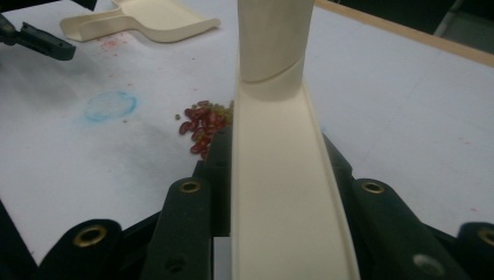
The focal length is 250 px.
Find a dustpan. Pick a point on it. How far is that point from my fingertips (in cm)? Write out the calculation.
Where the fingertips would meet: at (266, 154), depth: about 11.2 cm
Dustpan: at (163, 19), depth: about 38.4 cm
Forward = object depth - fingertip depth = 38.4 - 11.2 = 27.2 cm
Right of the fingertips: about -13.5 cm
Down from the fingertips: about -19.0 cm
Straight-line distance = sqrt(forward^2 + right^2 + down^2) = sqrt(27.2^2 + (-13.5)^2 + (-19.0)^2) = 35.8 cm
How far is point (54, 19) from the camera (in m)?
0.36
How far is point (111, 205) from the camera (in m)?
0.18
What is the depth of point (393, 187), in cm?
20.5
